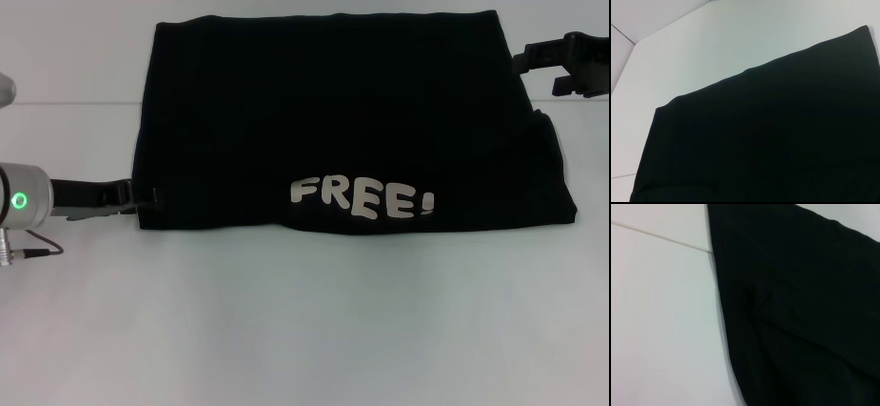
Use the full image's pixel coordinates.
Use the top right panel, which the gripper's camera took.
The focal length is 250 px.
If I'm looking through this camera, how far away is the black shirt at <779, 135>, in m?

0.426

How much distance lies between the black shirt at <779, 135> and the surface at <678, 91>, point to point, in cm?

36.4

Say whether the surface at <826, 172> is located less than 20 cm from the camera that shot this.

No

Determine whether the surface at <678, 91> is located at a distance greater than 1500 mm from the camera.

No

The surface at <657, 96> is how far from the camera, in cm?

73.3

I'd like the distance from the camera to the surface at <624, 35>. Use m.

1.044

